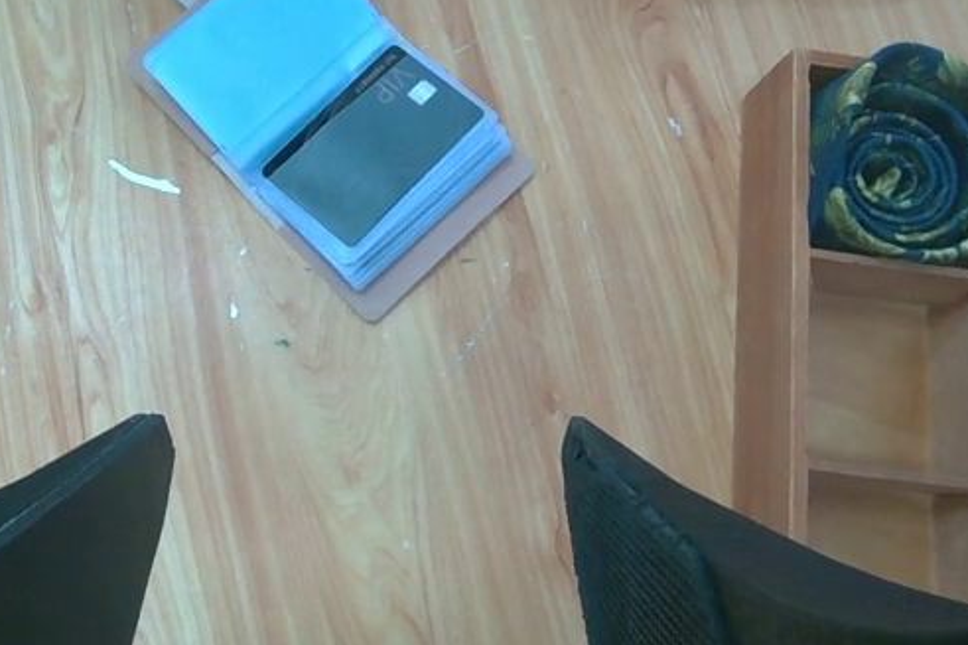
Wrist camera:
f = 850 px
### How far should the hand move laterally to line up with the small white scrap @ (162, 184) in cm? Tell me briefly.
Something like 9.4 centimeters left.

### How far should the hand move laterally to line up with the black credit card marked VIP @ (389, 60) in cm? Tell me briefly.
Something like 0.5 centimeters right.

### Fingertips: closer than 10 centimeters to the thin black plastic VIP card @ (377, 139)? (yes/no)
No.

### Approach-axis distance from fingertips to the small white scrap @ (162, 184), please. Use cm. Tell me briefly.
Around 20.5 centimeters to go.

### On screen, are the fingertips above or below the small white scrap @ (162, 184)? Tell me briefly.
In the photo, the fingertips are below the small white scrap @ (162, 184).

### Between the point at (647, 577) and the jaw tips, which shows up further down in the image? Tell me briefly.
The point at (647, 577) is further down in the image.

